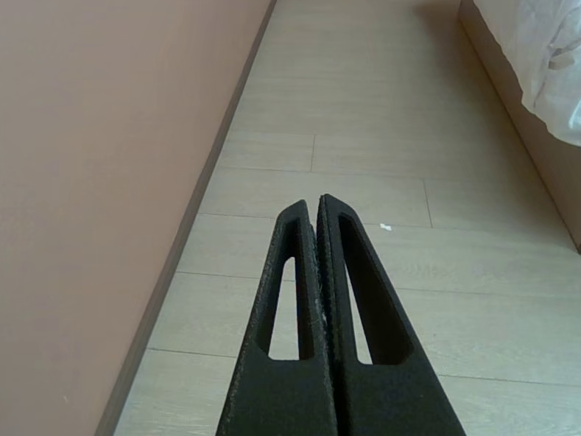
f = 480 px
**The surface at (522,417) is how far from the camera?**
It's 0.757 meters away.

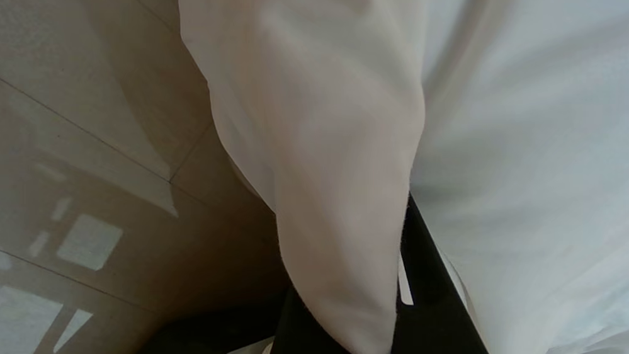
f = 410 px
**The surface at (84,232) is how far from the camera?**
It's 0.596 meters away.

